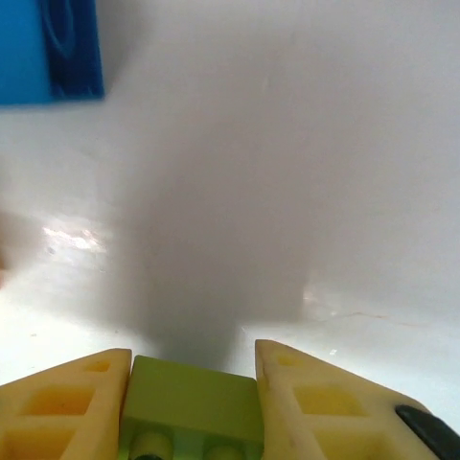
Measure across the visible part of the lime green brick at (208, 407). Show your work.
Real span ≈ 2.3 cm
Edge pixels: (124, 407), (260, 407)
Span in pixels = 260 - 124 = 136 px
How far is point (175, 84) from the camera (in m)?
0.085
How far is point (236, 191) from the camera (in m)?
0.093
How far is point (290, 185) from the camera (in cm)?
9.1
